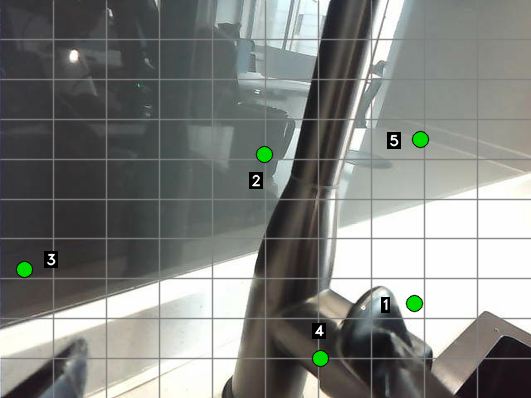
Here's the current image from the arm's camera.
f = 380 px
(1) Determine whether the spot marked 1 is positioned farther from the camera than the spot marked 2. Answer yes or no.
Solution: yes
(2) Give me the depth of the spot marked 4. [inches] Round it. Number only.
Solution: 7
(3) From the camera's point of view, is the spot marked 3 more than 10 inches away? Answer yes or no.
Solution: no
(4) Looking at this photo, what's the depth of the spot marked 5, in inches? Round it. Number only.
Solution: 17
